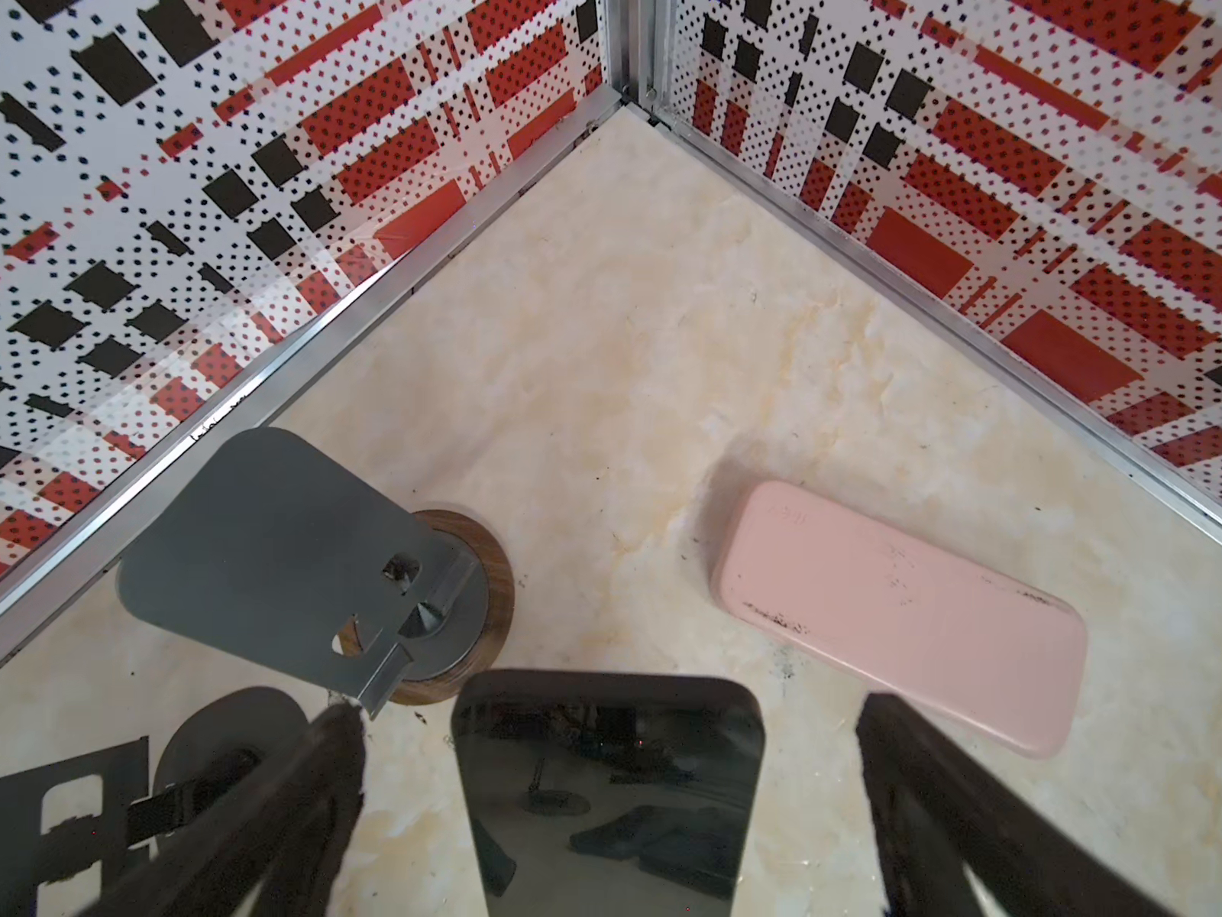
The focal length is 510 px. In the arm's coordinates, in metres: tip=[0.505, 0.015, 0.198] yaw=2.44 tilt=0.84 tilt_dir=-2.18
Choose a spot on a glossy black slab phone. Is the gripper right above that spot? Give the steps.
Glossy black slab phone: at (609, 793)
Going straight down, the gripper lands at: (614, 729)
Gap right in the picture ≈ -0.003 m
Gap up in the picture ≈ -0.015 m
Picture right, in the arm's axes = (cos(yaw), sin(yaw)) = (cos(2.44), sin(2.44)) = (-0.764, 0.645)
Picture up, in the arm's axes = (-sin(yaw), cos(yaw)) = (-0.645, -0.764)
Move = gap right · picture right + gap up · picture up = -0.003 · (-0.764, 0.645) + (-0.015) · (-0.645, -0.764) = (0.012, 0.010) m
Goal = tip + move = (0.505, 0.015) + (0.012, 0.010) = (0.517, 0.025) m
Length of the move = √(0.012² + 0.010²) = 0.016 m
Lined up (within 0.02 m)? 0.016 < 0.02, so yes
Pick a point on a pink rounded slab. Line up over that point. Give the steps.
Pink rounded slab: at (903, 620)
Going straight down, the gripper lands at: (614, 729)
Gap right in the picture ≈ 0.123 m
Gap up in the picture ≈ 0.028 m
Picture right, in the arm's axes = (cos(yaw), sin(yaw)) = (cos(2.44), sin(2.44)) = (-0.764, 0.645)
Picture up, in the arm's axes = (-sin(yaw), cos(yaw)) = (-0.645, -0.764)
Move = gap right · picture right + gap up · picture up = 0.123 · (-0.764, 0.645) + 0.028 · (-0.645, -0.764) = (-0.112, 0.058) m
Goal = tip + move = (0.505, 0.015) + (-0.112, 0.058) = (0.393, 0.073) m
Length of the move = √((-0.112)² + 0.058²) = 0.126 m
Lined up already (within 0.02 m)? 0.126 ≥ 0.02, so no
